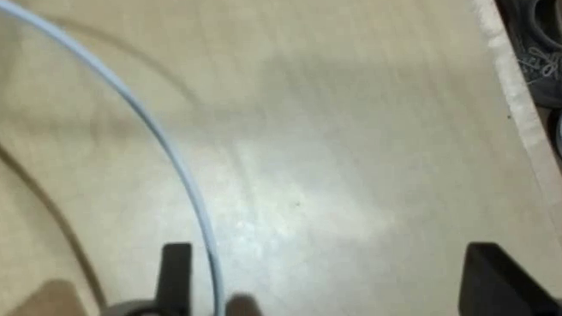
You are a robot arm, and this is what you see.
the table near (394, 145) depth (from camera) ... 26 centimetres
estimated depth of the spot at pixel (342, 166) ... 24 centimetres
farther object (the spot at pixel (319, 86) | the spot at pixel (55, 203)) ... the spot at pixel (319, 86)
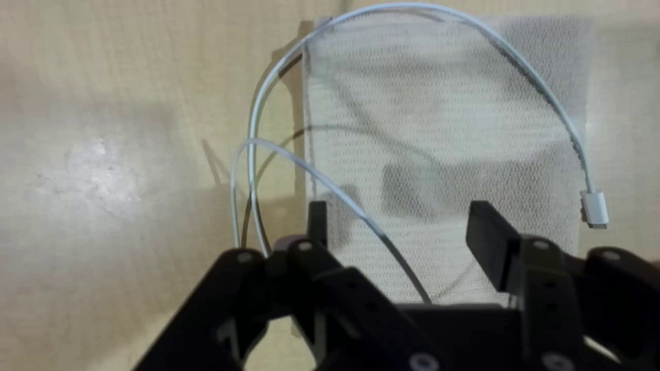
the cloth near (438, 93) depth (from camera) ... 24 centimetres
estimated depth of the small plug near (596, 209) ... 25 centimetres
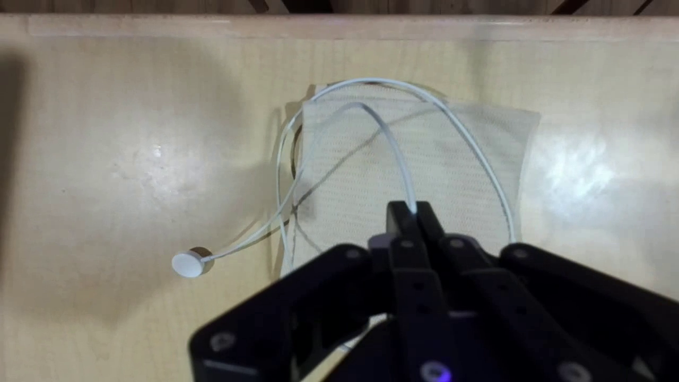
the pale folded cloth near (445, 175) depth (from camera) ... 32 centimetres
estimated depth of the spot at pixel (442, 153) ... 32 centimetres
